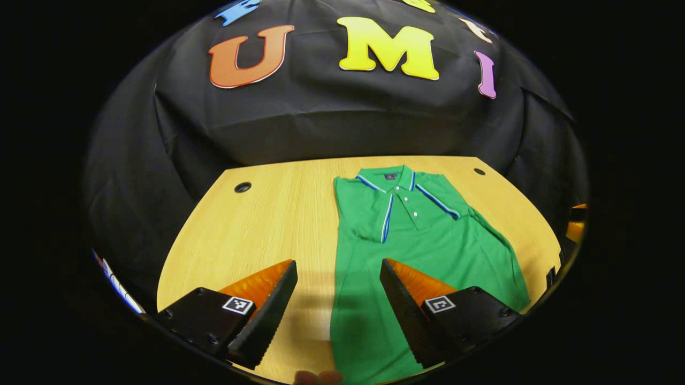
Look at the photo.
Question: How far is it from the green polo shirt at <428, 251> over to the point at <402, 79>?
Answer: approx. 54.8 cm

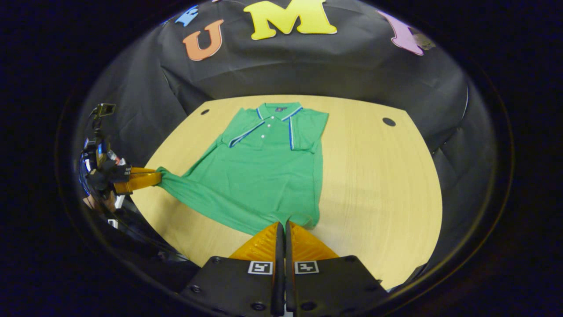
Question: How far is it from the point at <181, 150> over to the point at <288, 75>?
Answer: approx. 57.3 cm

